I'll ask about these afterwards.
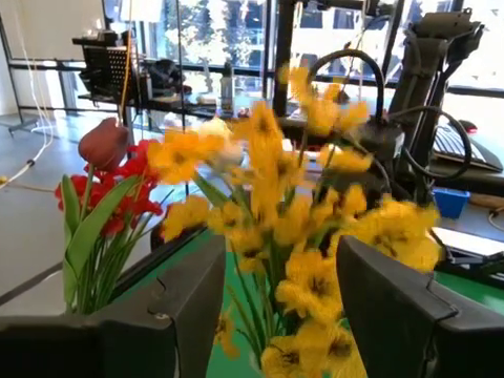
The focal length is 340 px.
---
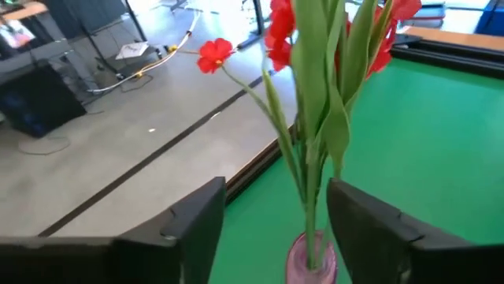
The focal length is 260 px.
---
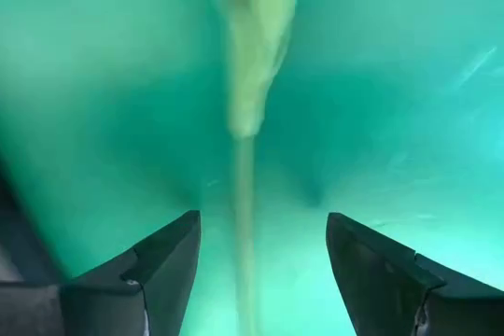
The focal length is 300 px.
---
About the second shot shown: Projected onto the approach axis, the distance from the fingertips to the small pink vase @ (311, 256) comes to 68 mm.
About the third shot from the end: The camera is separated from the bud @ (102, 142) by 283 mm.
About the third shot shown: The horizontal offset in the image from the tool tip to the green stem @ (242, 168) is 8 mm left.
